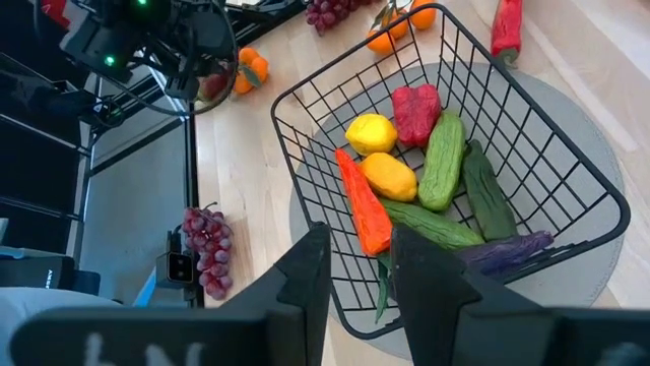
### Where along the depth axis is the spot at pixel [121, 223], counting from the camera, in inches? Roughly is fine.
Somewhere near 74 in.

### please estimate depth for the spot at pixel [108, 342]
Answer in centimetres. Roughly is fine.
Depth: 3 cm.

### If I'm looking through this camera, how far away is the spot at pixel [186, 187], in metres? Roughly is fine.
Approximately 0.59 m.

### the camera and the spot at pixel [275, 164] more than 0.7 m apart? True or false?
False.

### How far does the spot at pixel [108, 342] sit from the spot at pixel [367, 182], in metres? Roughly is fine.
Roughly 0.36 m.

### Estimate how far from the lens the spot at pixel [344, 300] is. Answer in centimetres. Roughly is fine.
Maybe 40 cm.

